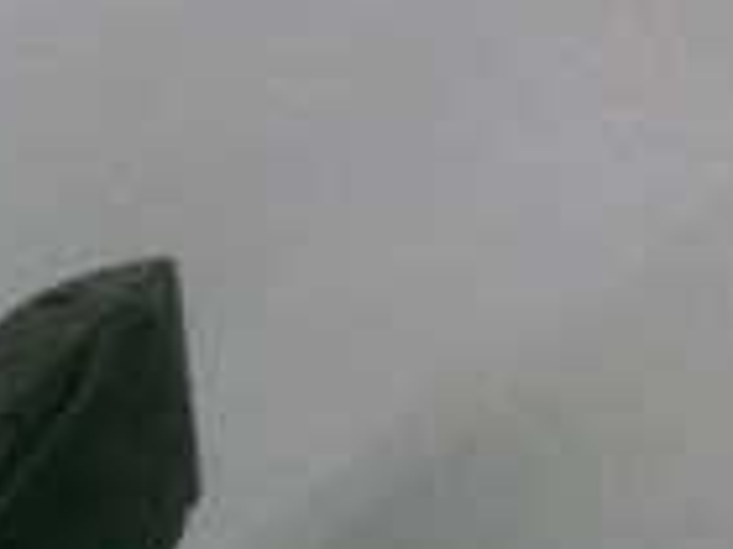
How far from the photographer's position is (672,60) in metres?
0.175

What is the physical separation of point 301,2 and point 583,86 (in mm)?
46

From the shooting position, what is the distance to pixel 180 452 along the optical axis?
9.7 centimetres

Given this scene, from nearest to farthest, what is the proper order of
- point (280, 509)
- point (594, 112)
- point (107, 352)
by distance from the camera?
point (107, 352) < point (280, 509) < point (594, 112)

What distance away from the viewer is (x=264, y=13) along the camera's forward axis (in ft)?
0.582

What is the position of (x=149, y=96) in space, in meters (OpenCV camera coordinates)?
(-0.030, -0.026, 0.169)

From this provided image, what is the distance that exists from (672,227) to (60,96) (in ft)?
0.293

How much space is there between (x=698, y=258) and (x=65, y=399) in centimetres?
10.3

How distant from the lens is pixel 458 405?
0.480ft

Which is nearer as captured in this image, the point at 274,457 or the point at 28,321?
the point at 28,321

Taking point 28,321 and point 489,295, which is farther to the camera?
point 489,295

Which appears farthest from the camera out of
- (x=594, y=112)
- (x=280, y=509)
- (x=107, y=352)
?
(x=594, y=112)

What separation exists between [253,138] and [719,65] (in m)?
0.074

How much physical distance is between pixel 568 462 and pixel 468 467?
0.041ft

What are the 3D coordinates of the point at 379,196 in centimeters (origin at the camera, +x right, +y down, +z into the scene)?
(0.2, -1.1, 16.1)

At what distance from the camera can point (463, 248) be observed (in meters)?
0.157

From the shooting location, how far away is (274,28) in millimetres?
176

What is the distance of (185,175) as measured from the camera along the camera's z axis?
0.163m

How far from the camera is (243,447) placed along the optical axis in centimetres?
14.3

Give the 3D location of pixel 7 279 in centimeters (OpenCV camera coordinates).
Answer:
(-4.5, 0.1, 15.4)

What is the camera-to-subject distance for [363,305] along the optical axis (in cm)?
15.3

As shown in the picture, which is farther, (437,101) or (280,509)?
(437,101)
